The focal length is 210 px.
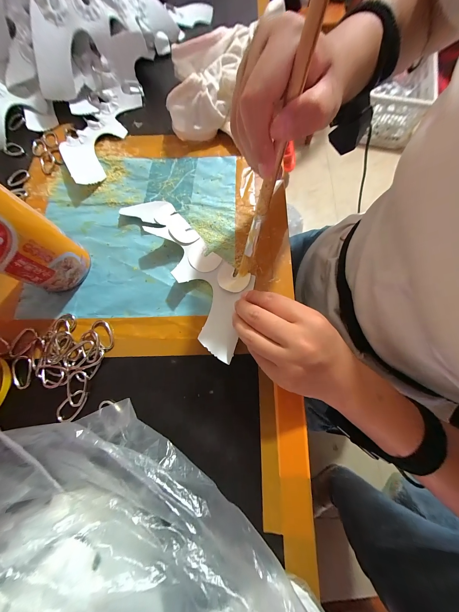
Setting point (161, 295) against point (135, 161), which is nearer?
point (161, 295)

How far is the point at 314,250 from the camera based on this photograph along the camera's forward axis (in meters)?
0.358

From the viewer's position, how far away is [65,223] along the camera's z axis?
0.851 feet

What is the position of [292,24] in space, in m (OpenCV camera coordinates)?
(0.035, -0.156, 0.116)

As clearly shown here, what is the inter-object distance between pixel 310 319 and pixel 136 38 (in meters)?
0.420

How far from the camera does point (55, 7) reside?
0.251m

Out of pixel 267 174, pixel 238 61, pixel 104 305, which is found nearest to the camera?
pixel 267 174

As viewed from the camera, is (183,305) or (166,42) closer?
(183,305)

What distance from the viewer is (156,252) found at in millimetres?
249

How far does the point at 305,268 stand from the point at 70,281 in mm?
338

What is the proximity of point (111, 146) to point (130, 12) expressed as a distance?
178 mm

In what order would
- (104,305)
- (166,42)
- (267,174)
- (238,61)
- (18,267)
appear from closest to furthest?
(267,174) < (18,267) < (104,305) < (238,61) < (166,42)

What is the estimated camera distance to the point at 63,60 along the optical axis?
0.270 metres

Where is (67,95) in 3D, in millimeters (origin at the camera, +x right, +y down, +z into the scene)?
(-222, -289, 286)

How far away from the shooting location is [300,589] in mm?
167

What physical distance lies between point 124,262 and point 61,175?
6.26 inches

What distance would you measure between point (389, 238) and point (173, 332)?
0.241 m

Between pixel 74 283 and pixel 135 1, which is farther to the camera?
pixel 135 1

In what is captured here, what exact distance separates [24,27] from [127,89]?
123 millimetres

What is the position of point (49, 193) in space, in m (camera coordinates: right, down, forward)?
(-0.233, -0.146, 0.271)

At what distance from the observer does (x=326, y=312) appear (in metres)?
0.297

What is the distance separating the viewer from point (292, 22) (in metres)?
0.116

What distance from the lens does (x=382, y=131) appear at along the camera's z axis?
1.122 meters
